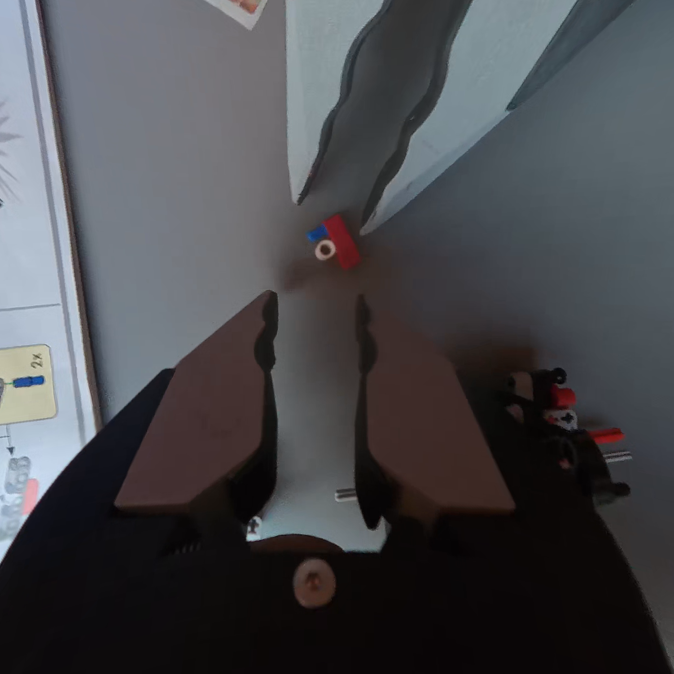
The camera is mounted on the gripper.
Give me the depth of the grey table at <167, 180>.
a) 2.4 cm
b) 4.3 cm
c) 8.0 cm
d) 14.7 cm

d

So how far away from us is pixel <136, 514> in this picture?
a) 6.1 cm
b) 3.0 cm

a

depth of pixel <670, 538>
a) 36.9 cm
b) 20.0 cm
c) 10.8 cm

b

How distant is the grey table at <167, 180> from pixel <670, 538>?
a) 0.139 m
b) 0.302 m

b

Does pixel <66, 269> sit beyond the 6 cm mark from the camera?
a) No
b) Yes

b

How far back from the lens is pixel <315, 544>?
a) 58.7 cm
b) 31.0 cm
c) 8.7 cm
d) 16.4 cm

d

